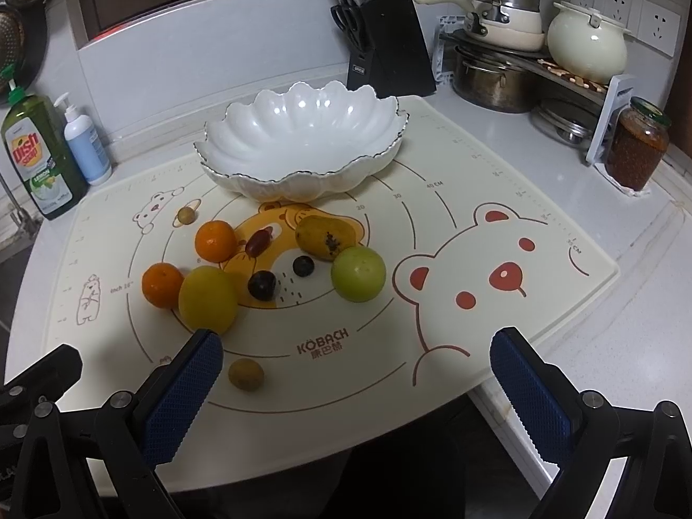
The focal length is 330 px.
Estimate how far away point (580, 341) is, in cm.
24.6
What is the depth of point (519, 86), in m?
0.535
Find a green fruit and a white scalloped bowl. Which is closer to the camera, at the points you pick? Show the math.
Green fruit: pixel (358, 271), depth ≈ 27.0 cm
White scalloped bowl: pixel (305, 142), depth ≈ 48.7 cm
Compare the depths: 27.0 < 48.7
Closer to the camera: green fruit
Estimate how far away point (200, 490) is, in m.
0.172
